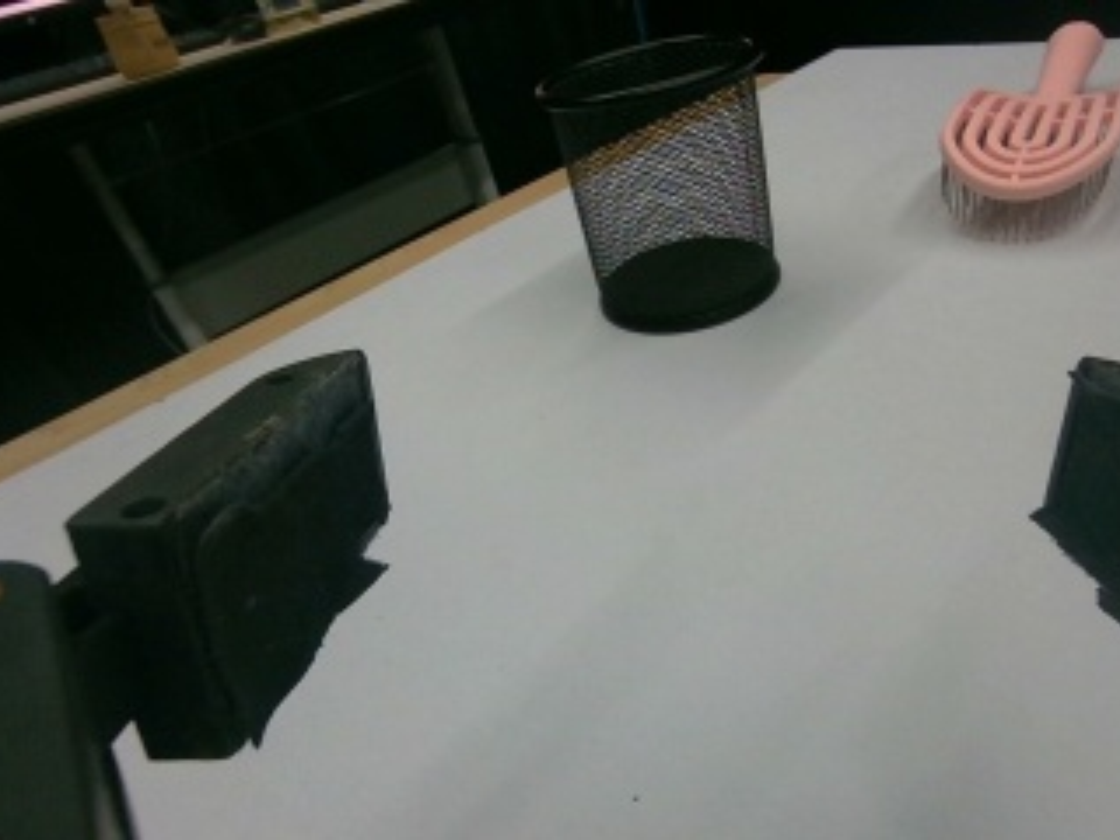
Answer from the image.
Does the cup at (652, 106) measure less than 2 inches from side to side? Write 1 for yes and 0 for no.
0

Which of the cup at (652, 106) and the brush handle is the camera farther from?
brush handle

Along whichever side is longest, how long is the cup at (652, 106)? Answer in inches. Number only.
5.0

